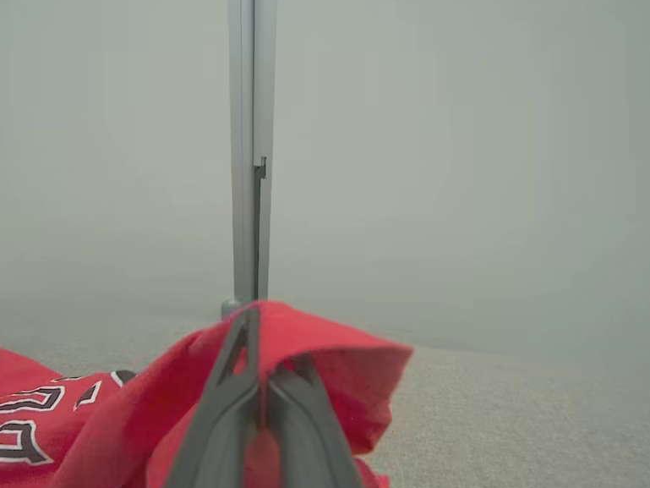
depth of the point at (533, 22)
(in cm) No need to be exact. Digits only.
61
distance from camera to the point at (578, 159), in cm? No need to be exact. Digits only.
66
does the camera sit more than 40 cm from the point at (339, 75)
Yes.
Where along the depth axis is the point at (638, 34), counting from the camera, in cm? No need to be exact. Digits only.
61
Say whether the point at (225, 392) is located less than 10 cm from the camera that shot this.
Yes.
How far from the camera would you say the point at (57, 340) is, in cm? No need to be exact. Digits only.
36
